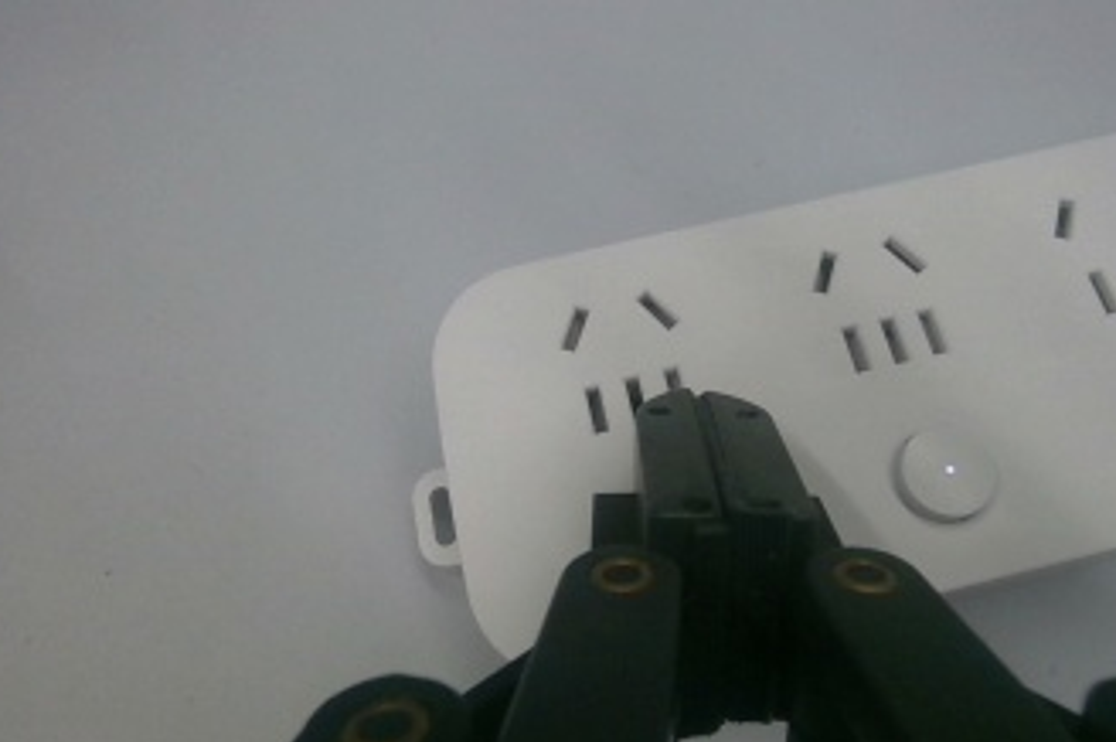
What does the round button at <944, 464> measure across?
I'd estimate 1.4cm.

